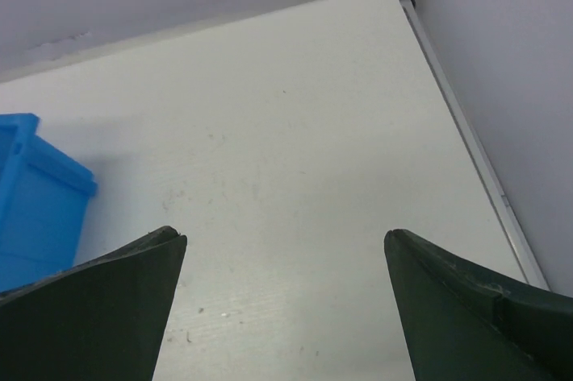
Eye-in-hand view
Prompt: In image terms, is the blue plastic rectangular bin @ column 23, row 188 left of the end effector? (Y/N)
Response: Y.

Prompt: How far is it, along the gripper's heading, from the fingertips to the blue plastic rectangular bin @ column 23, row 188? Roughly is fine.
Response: 5 in.

